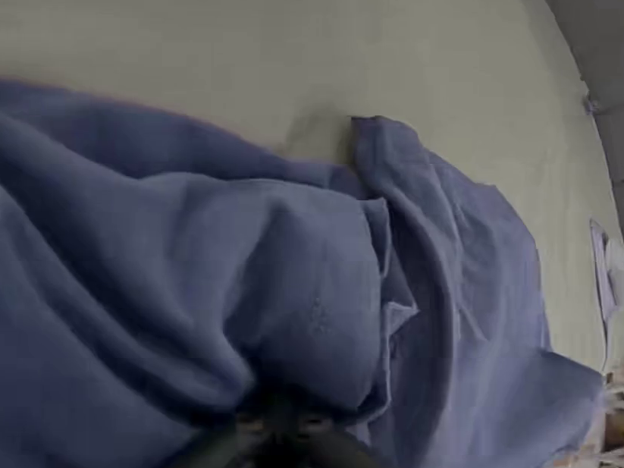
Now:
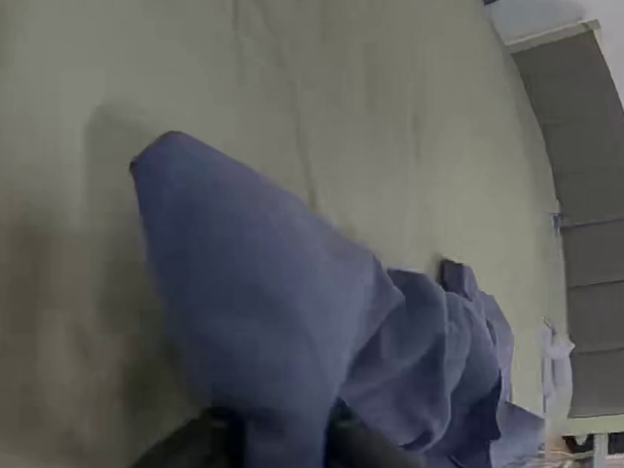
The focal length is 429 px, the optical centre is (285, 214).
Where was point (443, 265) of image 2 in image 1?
[366, 139]
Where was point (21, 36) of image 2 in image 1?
out of view
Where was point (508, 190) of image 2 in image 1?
[509, 58]
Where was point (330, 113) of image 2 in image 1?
out of view
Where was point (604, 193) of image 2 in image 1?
out of view
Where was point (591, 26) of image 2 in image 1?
out of view
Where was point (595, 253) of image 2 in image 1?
out of view
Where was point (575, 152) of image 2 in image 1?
[593, 26]
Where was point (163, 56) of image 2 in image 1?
out of view
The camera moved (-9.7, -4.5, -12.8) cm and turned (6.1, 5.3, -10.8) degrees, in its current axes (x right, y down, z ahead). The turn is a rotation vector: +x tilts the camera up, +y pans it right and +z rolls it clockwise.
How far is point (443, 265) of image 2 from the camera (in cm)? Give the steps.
Same point in image 1: (366, 139)
Lens distortion: too large to triangulate
Estimated depth: about 30.1 cm
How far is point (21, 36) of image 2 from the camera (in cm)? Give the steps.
Same point in image 1: out of view, so can't triangulate
Estimated depth: about 9.2 cm
